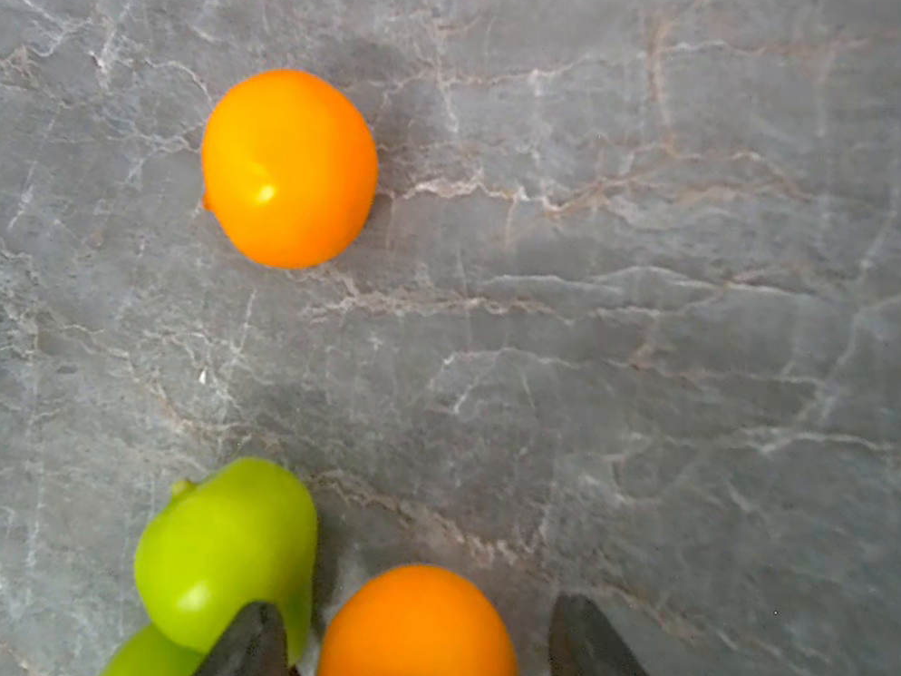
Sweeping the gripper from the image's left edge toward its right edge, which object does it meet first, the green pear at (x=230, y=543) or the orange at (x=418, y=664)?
the green pear
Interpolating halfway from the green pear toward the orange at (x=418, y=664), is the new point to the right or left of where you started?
right
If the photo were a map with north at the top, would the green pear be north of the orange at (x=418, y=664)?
yes
